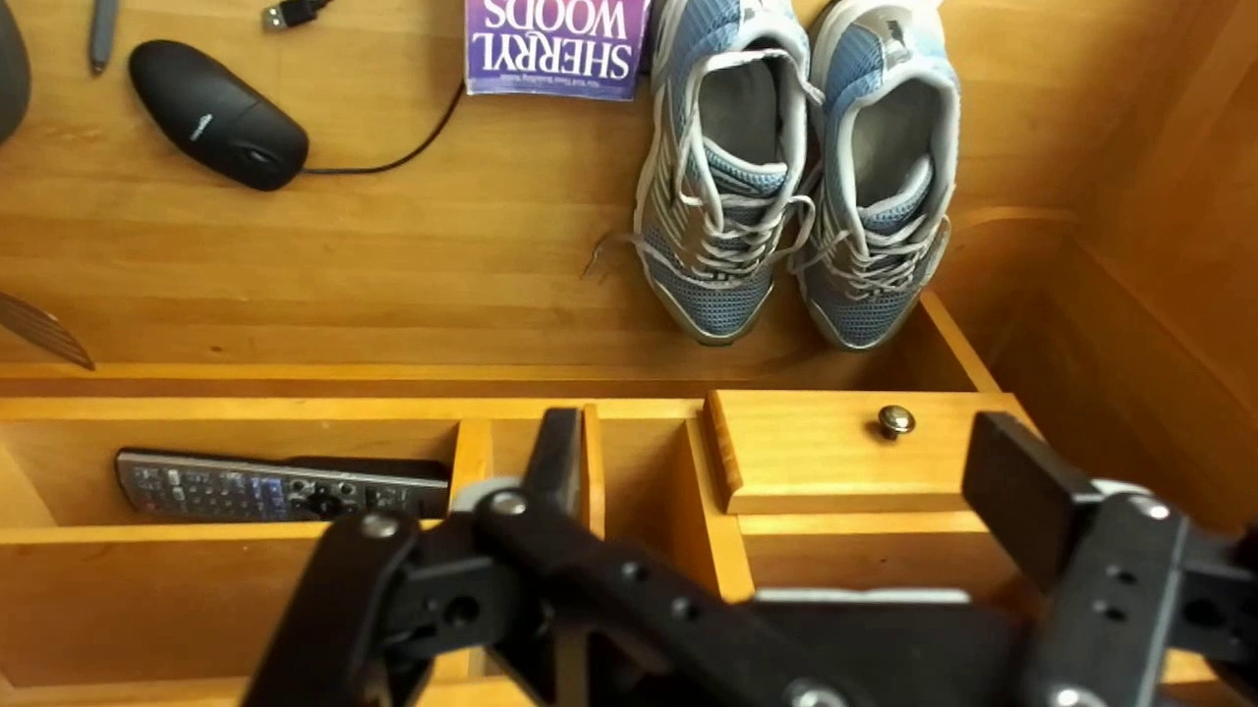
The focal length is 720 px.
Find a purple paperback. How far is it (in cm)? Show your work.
Location: (556, 47)
Opposite edges: (466, 50), (641, 50)
Apparent size = 641 − 466 = 175 px
Real size ≈ 10.2 cm
Distance = focal length × real size ÷ apparent size = 720 × 10.2 ÷ 175 = 42.0 cm
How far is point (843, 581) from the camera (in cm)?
43.6
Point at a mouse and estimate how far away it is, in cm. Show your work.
Location: (229, 129)
Opposite edges: (184, 151), (240, 80)
Apparent size = √((240 − 184)² + (151 − 80)²) = 90 px
Real size ≈ 5.7 cm
Distance = focal length × real size ÷ apparent size = 720 × 5.7 ÷ 90 = 45.6 cm
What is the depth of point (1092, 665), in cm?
7.3
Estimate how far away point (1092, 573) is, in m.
0.092
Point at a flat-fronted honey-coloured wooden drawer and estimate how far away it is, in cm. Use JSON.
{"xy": [810, 460], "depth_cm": 41.1}
